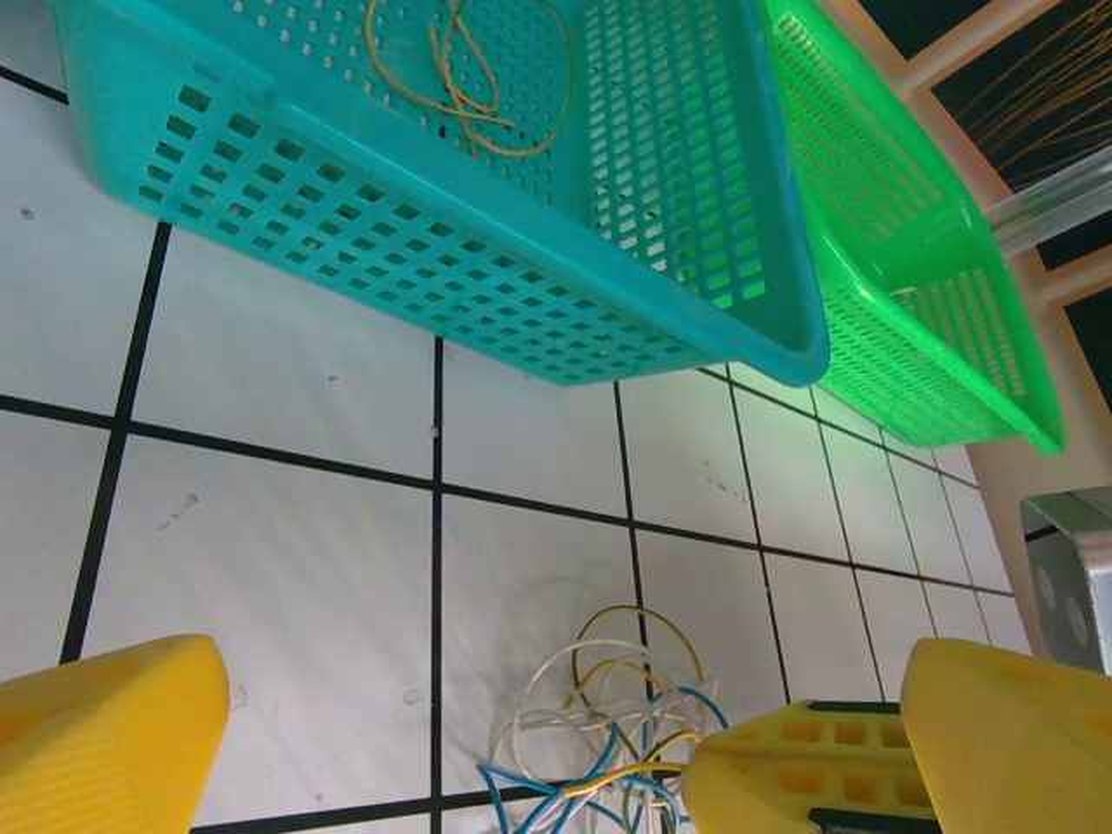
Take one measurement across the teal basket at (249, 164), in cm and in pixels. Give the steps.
Physical size ≈ 24.3 cm
Opposite edges: (110, 192), (796, 192)
Size in the image = 796 − 110 = 686 px
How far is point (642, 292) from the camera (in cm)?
18.1
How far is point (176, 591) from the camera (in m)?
0.179
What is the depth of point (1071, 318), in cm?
68.2
